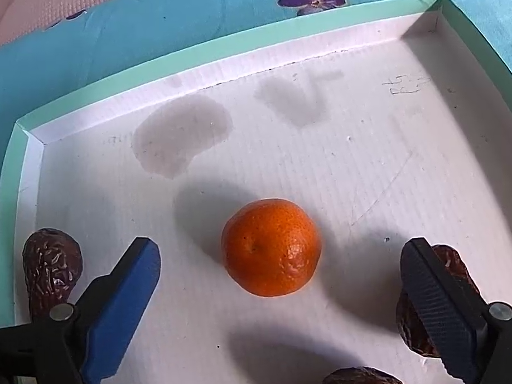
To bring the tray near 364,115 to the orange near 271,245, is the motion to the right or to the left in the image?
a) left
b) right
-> a
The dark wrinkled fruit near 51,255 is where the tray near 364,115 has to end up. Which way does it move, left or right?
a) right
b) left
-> b
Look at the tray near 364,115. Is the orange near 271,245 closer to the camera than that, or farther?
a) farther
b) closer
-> b
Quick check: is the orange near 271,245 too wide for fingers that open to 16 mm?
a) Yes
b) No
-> a
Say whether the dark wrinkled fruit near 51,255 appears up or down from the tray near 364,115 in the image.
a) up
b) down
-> b
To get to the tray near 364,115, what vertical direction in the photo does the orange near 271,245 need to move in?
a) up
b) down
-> a
